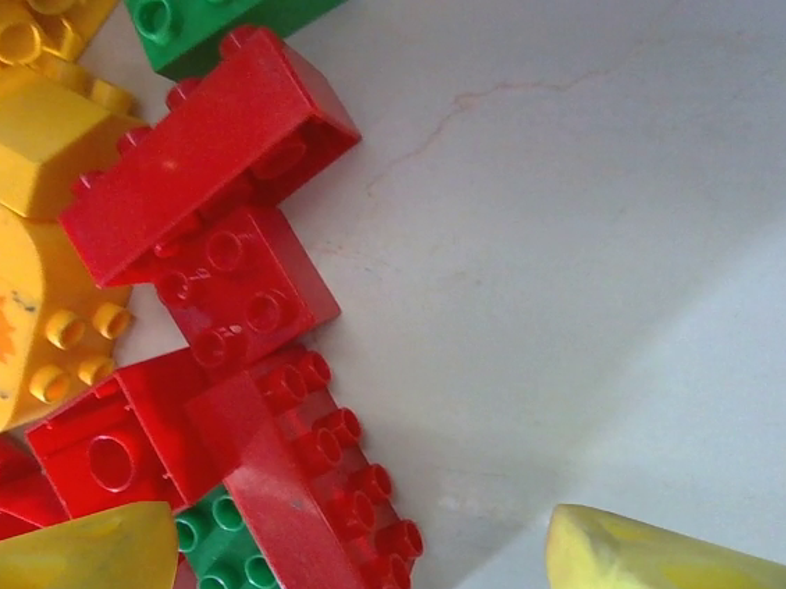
is the long red lego at (x=309, y=517) more right than the gripper fingers
No.

So how far away from us is the long red lego at (x=309, y=517) in this picture? A rough figure will do.
I'd estimate 11 centimeters.

